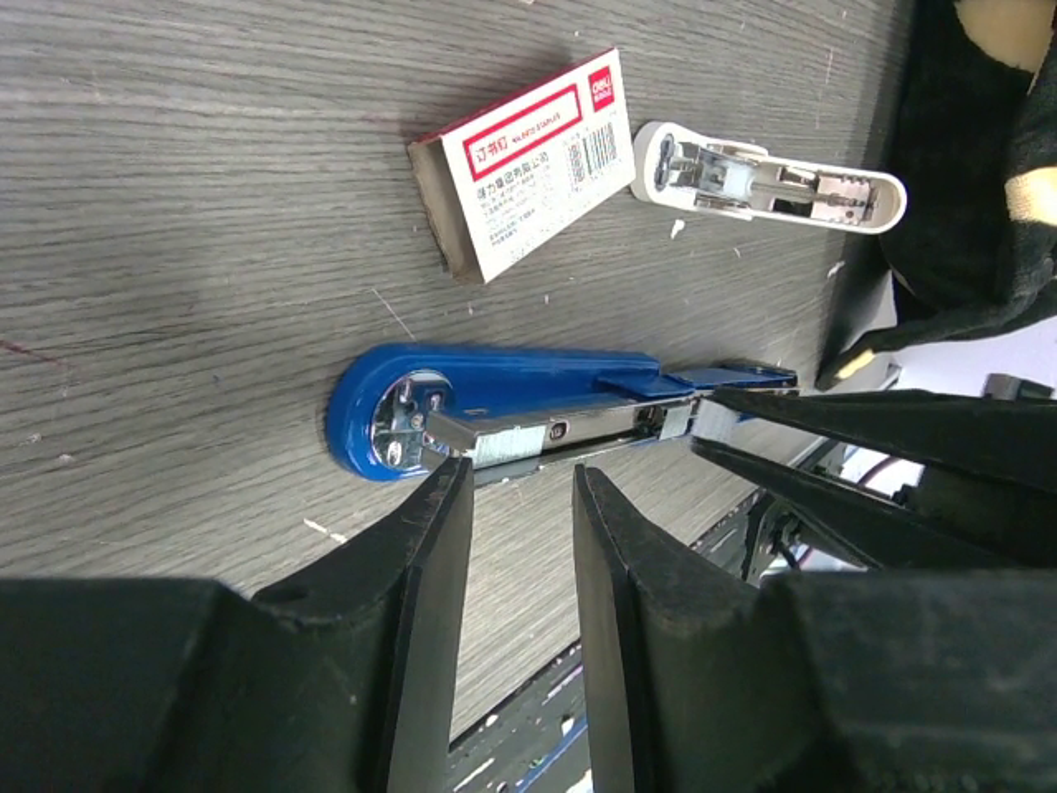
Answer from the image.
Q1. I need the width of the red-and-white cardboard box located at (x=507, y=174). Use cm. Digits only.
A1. 3.8

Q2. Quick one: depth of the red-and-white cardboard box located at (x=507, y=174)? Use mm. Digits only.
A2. 160

